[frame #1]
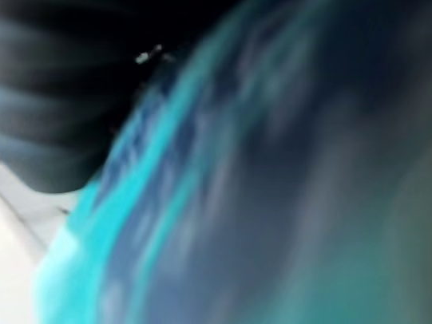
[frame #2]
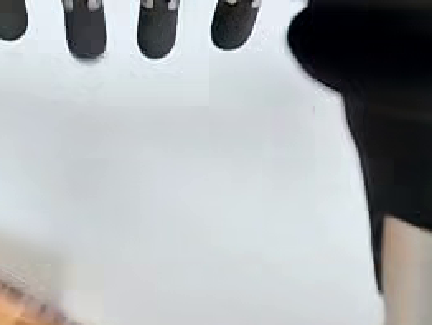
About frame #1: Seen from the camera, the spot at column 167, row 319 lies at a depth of 0.074 m.
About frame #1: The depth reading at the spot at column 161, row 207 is 0.073 m.
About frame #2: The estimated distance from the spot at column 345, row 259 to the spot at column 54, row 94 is 0.412 m.
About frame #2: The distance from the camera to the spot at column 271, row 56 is 0.634 m.
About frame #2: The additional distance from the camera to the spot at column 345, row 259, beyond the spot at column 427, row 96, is 0.456 m.
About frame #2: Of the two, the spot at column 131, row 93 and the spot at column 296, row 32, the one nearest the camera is the spot at column 296, row 32.
